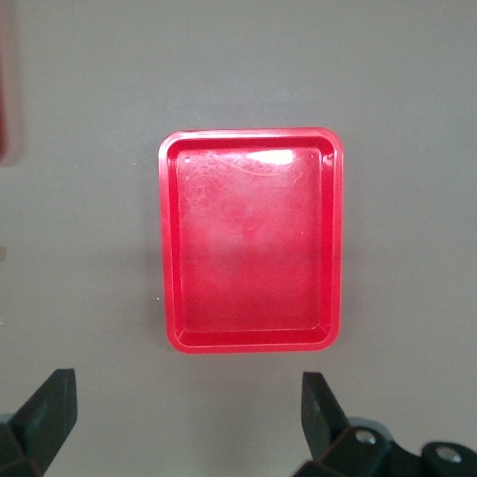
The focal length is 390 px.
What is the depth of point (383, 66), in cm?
55.6
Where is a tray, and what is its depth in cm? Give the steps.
Location: (251, 198)
Edges: (250, 130), (255, 351)
Apparent span = sqrt((255 - 250)^2 + (351 - 130)^2) = 221 px
Real span: about 32.9 cm
Depth = focal length * real span / apparent span = 390 * 32.9 / 221 = 58.1 cm
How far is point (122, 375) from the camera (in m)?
0.627
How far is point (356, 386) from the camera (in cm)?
62.8
